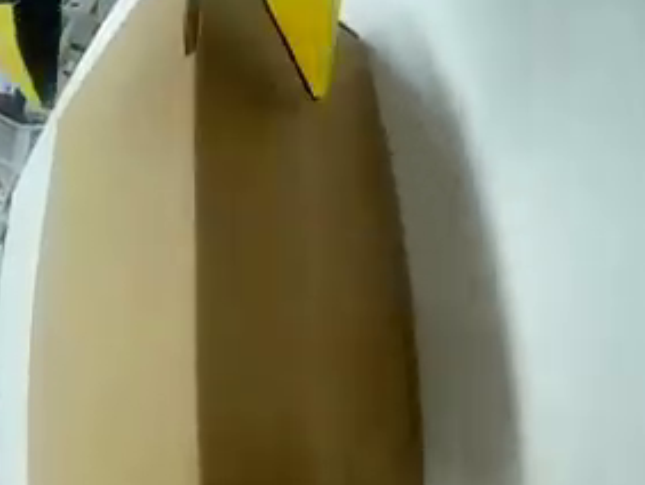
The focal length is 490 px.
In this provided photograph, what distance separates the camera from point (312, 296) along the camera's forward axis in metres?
0.12

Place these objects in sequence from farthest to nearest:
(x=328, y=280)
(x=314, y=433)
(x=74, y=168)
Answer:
1. (x=74, y=168)
2. (x=328, y=280)
3. (x=314, y=433)

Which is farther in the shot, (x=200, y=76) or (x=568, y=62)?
(x=568, y=62)

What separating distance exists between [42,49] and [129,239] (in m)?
0.07

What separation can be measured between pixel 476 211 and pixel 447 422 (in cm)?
7.0

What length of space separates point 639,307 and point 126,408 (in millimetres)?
140

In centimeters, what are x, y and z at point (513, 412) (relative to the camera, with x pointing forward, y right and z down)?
(13.1, 6.0, 4.8)

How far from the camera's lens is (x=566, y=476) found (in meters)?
0.11

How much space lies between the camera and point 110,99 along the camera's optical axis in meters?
0.17

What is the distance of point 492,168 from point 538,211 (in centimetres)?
2.3

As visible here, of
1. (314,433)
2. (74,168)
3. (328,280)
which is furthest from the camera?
(74,168)

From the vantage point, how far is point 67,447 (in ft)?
0.43

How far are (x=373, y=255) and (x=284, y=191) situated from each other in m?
0.04

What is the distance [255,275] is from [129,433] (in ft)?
0.16

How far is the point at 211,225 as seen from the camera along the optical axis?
103 millimetres

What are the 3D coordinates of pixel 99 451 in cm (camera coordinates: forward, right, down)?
(11.1, -6.0, 5.6)

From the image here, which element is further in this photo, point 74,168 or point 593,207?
point 74,168

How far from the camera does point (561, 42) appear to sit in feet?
0.48

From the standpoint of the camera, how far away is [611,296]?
0.12m

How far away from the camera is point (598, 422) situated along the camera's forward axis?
113 mm

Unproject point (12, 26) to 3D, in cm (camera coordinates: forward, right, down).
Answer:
(10.9, -8.4, -6.9)

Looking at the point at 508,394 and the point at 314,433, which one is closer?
the point at 314,433

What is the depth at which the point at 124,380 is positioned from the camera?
0.11m
